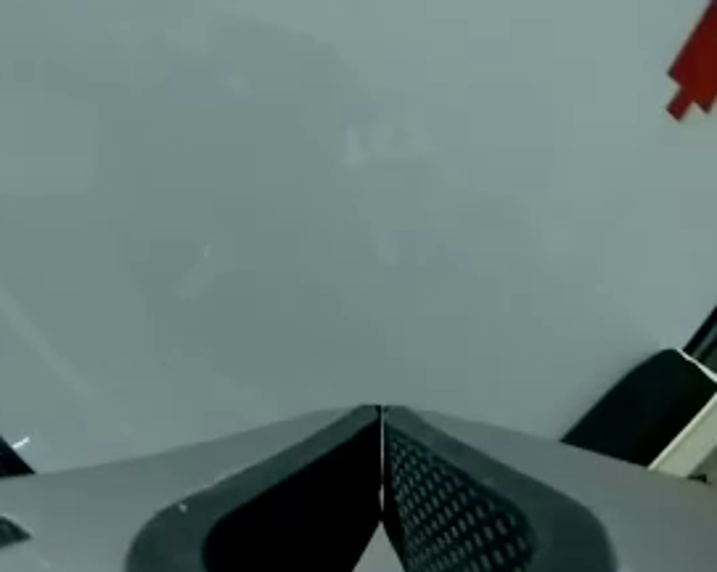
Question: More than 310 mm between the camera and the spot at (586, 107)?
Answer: No.

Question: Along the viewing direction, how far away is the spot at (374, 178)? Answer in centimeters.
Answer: 16.3 cm.

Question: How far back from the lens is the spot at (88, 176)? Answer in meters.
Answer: 0.185 m.

